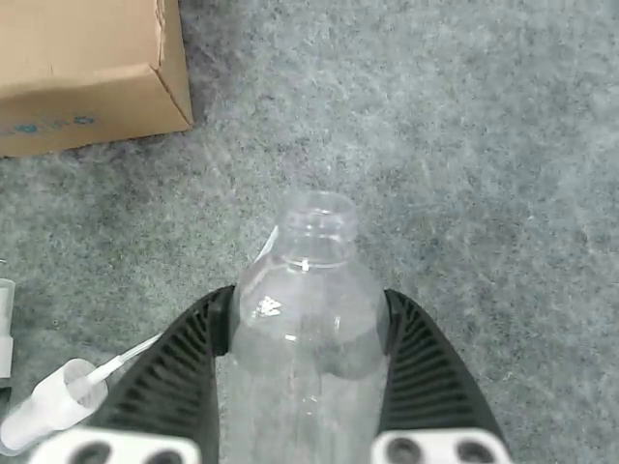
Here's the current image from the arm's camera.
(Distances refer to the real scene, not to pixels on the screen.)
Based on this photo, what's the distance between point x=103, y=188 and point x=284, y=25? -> about 13 centimeters
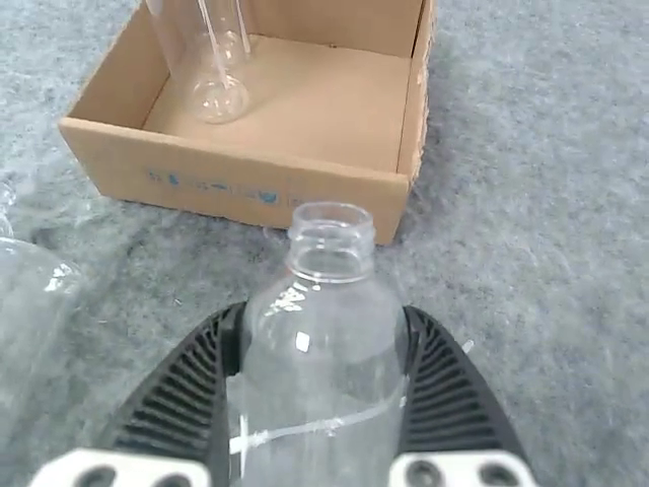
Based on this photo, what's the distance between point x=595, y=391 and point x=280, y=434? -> about 17 centimeters
